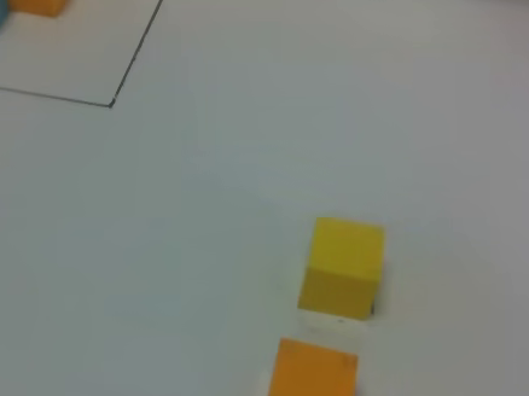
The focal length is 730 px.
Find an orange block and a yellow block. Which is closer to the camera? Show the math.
Orange block: at (314, 377), depth ≈ 36.3 cm
Yellow block: at (343, 274), depth ≈ 40.2 cm
Depths: 36.3 < 40.2
Closer: orange block
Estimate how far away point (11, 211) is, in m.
0.485
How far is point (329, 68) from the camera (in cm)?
59.0
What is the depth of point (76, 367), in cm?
40.7
